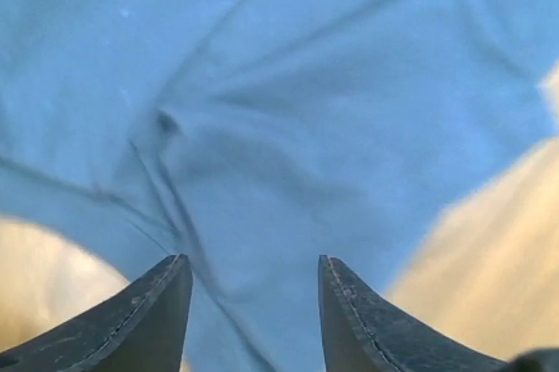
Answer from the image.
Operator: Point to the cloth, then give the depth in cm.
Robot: x=282, y=63, 26.2 centimetres
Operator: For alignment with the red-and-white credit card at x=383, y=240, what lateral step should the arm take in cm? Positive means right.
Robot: Not in frame.
